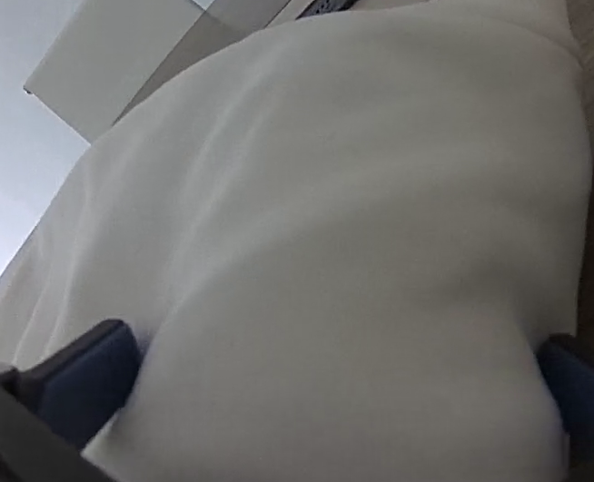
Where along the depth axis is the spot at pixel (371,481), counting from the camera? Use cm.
10.4 cm
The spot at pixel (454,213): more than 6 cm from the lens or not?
Yep
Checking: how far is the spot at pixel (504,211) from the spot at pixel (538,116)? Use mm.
23 mm
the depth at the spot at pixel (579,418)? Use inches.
4.1 in
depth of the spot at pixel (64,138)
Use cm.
256.8 cm
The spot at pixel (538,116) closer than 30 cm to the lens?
Yep
